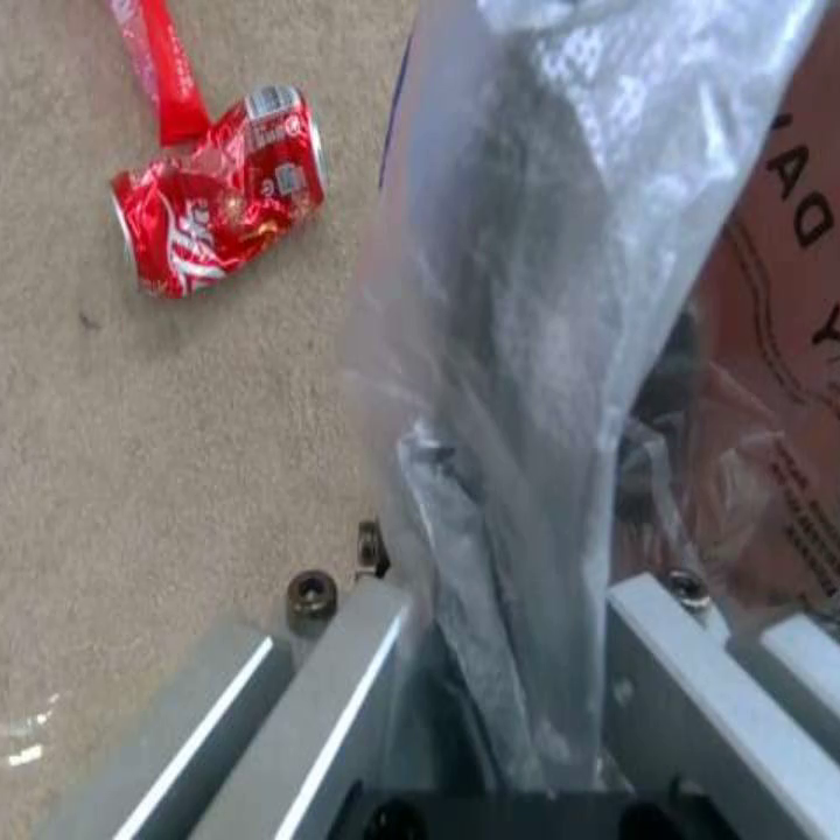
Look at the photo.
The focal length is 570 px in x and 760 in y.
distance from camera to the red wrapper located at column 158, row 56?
0.349 metres
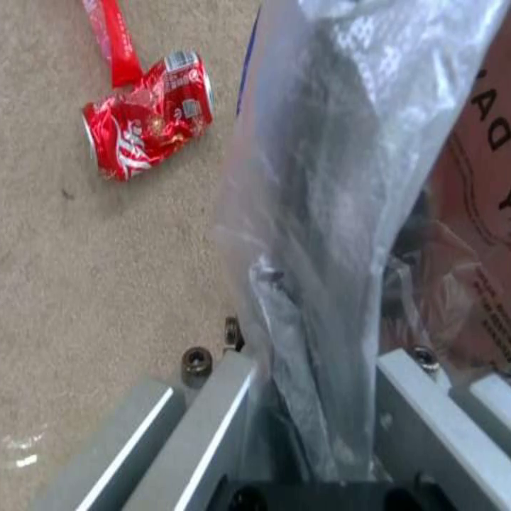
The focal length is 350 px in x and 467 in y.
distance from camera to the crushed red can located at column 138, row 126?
0.350 metres
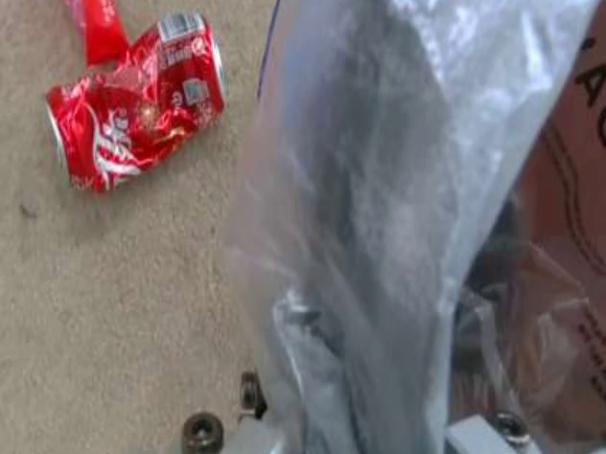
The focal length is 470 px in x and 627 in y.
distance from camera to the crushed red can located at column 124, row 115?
0.344 metres
